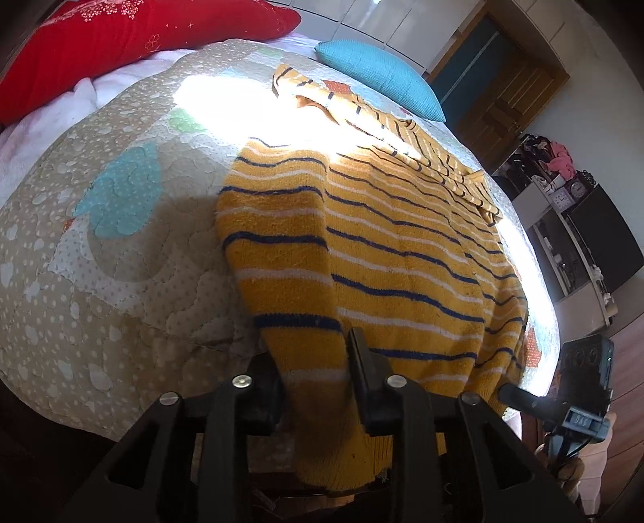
> Find the distance between pixel <170, 399> and the bed at <121, 250>. Answer in centimetres. No need to be exact.
Approx. 8 cm
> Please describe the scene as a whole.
A yellow sweater with dark and pale stripes lies on a bed covered with a patterned quilt, near a red pillow and a blue one. Black gripper jaws are positioned at the near edge of the garment. A wooden door and a cluttered piece of furniture are visible in the background.
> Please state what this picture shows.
The picture shows a yellow striped sweater spread out on a bed, with black gripper jaws at its lower edge.
> Which lies at the greater depth: the blue pillow at <382, 77> or pixel <122, 172>?
The blue pillow at <382, 77>
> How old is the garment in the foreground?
The photo does not reveal the age of the garment.
> What's the z-distance of the yellow striped sweater at <403, 250> from the camera, in centimetres? No need to be exact.
Approx. 19 cm
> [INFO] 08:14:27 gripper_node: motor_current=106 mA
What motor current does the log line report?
The log line reports a motor current of 106 mA.
> Find the depth of pixel <134, 266>. Answer in centimetres. No need to be exact.
Approx. 10 cm
